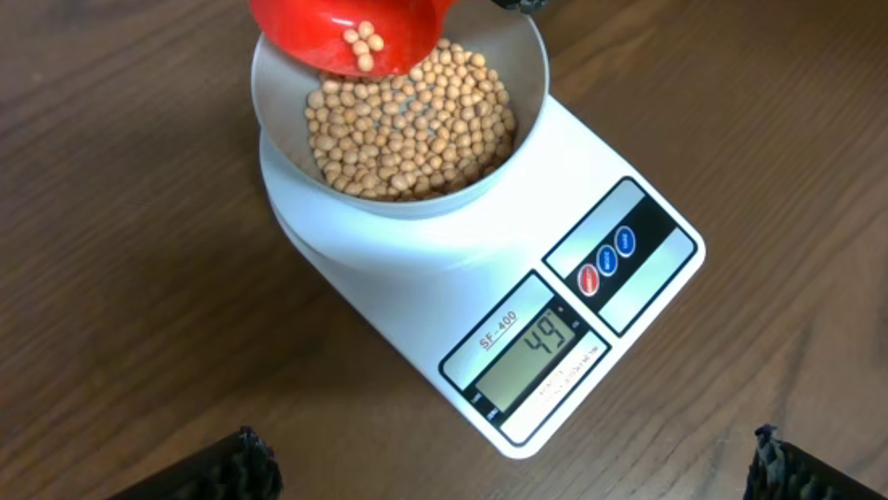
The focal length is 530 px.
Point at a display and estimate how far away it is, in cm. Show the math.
Location: (542, 341)
Endpoints: (488, 398), (562, 321)
Size in the image = √((562 - 488)² + (398 - 321)²) = 107 px
Real size ≈ 5.1 cm
Depth = focal length × real size / size in the image = 530 × 5.1 / 107 = 25.3 cm
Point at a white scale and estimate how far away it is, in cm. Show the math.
Location: (514, 289)
Endpoints: (370, 322), (574, 118)
Size in the image = √((574 - 370)² + (322 - 118)²) = 288 px
Real size ≈ 15.1 cm
Depth = focal length × real size / size in the image = 530 × 15.1 / 288 = 27.8 cm
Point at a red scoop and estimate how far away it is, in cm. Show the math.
Location: (303, 20)
Endpoints: (266, 35), (439, 35)
Size in the image = 439 - 266 = 173 px
Real size ≈ 6.3 cm
Depth = focal length × real size / size in the image = 530 × 6.3 / 173 = 19.3 cm
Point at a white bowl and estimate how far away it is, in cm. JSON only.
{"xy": [497, 33], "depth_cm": 24.2}
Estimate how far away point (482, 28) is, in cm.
24.6
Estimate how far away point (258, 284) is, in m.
0.269
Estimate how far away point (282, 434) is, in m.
0.251
